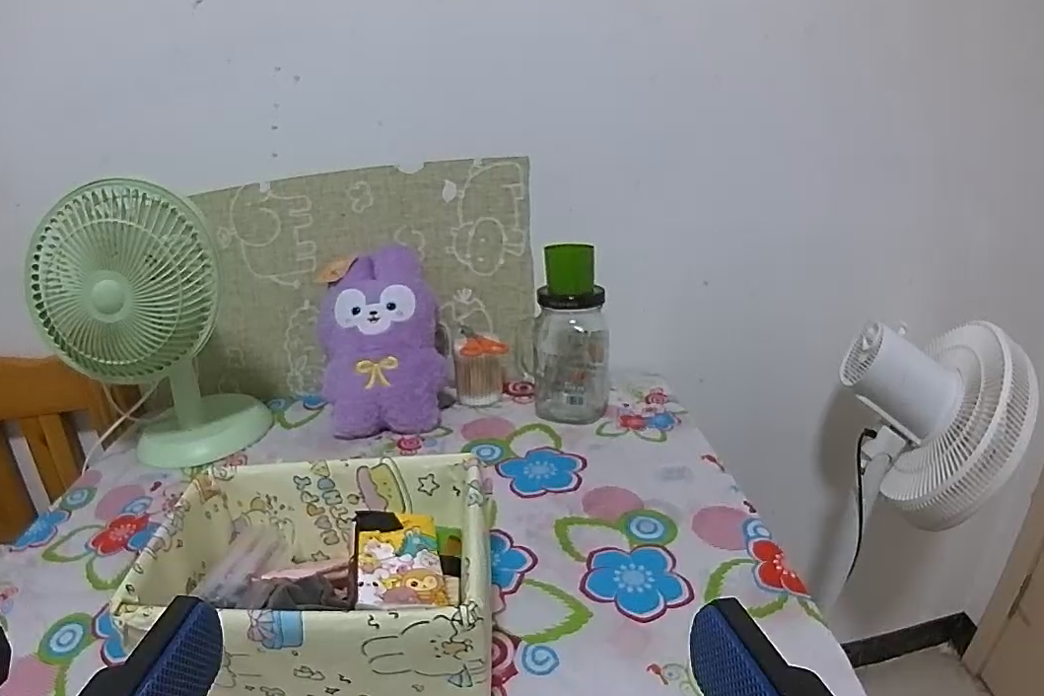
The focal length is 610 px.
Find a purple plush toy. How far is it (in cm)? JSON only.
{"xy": [377, 342], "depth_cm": 64.0}
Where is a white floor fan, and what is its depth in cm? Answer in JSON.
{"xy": [943, 431], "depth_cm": 57.0}
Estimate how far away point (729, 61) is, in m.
0.592
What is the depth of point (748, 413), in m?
0.792
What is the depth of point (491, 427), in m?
0.655
